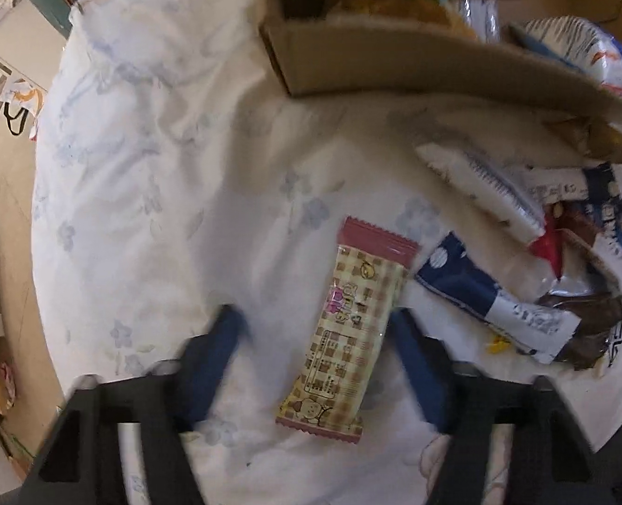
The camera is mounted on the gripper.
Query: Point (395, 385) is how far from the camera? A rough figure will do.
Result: 0.12 m
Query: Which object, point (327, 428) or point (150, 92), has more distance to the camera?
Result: point (150, 92)
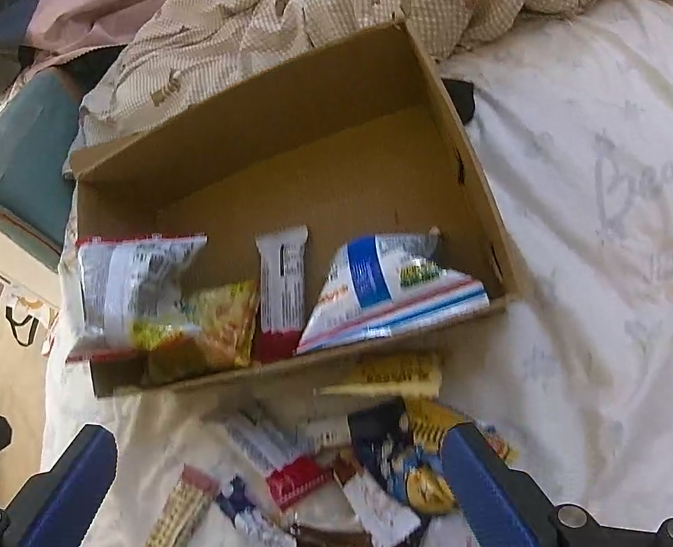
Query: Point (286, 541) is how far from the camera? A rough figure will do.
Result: 0.22 m
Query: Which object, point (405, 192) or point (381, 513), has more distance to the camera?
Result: point (405, 192)
